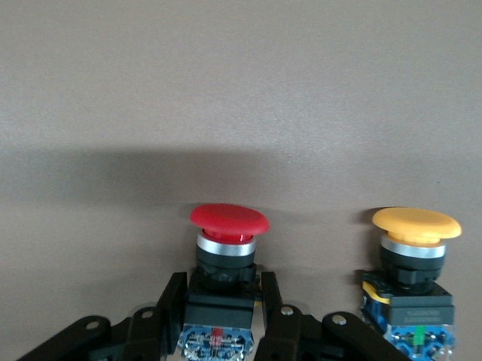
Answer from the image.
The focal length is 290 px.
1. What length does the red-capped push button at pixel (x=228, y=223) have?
The estimate for the length of the red-capped push button at pixel (x=228, y=223) is 34 mm.
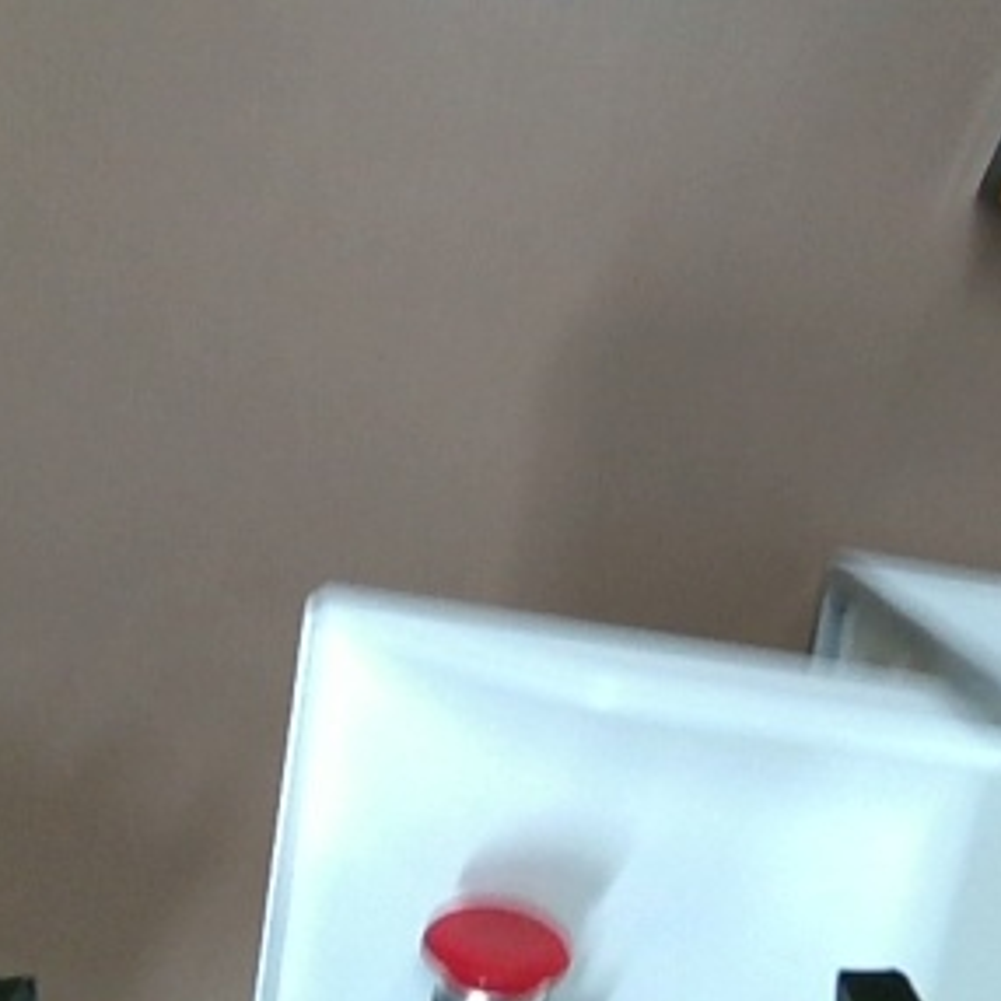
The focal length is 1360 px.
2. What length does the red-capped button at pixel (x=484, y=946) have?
The estimate for the length of the red-capped button at pixel (x=484, y=946) is 36 mm.
